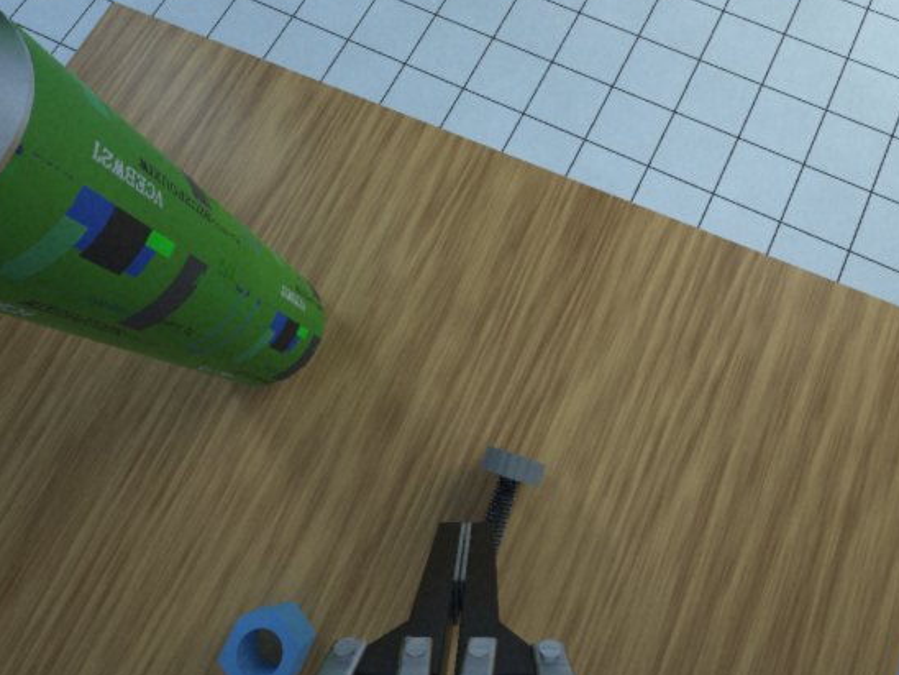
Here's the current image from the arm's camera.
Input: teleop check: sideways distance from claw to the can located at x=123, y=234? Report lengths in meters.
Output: Looks like 0.069 m to the left.
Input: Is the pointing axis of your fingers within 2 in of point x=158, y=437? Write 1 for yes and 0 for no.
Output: 0
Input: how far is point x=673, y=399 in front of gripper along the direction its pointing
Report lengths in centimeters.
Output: Looks like 5.8 cm.
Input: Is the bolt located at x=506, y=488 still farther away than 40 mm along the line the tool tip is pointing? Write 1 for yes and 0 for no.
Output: 0
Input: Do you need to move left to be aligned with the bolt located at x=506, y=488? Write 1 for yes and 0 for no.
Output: 0
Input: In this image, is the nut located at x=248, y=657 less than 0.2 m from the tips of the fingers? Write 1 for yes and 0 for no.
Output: 1
